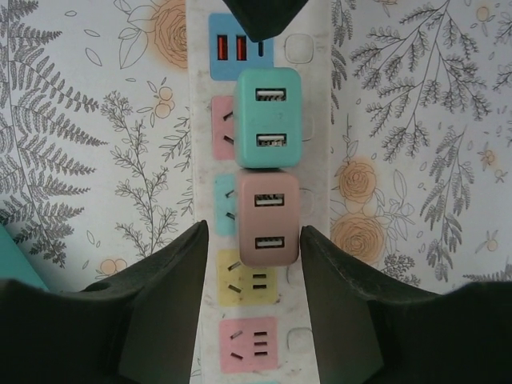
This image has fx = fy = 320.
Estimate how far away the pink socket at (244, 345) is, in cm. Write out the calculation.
Real span ≈ 3.4 cm
Edges: (220, 346), (277, 344)
Apparent span = sqrt((277 - 220)^2 + (346 - 344)^2) = 57 px
Distance from the camera = focal length * real span / apparent span = 320 * 3.4 / 57 = 19.1 cm
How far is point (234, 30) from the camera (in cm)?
16.4
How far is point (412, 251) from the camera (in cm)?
22.2
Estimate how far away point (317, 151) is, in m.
0.176
